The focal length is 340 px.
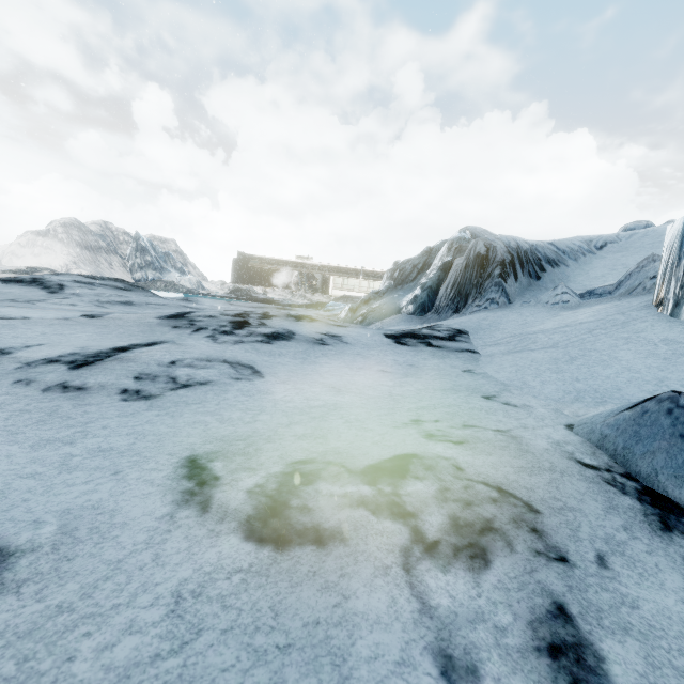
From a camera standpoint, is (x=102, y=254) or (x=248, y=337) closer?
(x=248, y=337)

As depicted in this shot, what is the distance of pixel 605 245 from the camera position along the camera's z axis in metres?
11.8

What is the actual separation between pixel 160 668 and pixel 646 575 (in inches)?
60.9

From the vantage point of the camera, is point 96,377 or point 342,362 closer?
point 96,377

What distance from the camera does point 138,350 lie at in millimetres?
3484

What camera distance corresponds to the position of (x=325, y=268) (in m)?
48.3

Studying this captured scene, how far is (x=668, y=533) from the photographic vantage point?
1493 millimetres

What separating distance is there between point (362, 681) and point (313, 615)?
19cm

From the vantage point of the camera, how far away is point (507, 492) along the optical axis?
1.54 m

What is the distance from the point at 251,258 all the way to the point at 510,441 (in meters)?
51.5

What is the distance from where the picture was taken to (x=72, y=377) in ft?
8.38

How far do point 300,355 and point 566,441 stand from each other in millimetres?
3018

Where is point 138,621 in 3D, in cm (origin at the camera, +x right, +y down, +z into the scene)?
(-51, 70, 86)

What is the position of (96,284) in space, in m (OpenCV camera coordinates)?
(-8.66, -2.02, 12.08)

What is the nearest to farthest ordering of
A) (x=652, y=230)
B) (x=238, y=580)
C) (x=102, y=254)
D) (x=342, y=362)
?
(x=238, y=580), (x=342, y=362), (x=652, y=230), (x=102, y=254)

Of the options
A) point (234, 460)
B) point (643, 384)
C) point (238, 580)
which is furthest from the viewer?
point (643, 384)

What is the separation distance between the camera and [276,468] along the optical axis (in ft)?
5.07

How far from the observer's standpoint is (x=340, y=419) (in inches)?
91.0

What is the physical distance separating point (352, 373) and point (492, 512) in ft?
8.52

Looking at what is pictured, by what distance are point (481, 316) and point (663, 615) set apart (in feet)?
25.1

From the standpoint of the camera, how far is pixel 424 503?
1.37 meters

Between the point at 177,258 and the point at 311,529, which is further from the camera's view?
the point at 177,258

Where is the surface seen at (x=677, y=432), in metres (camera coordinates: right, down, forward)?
(1.88, 0.51, 1.92)
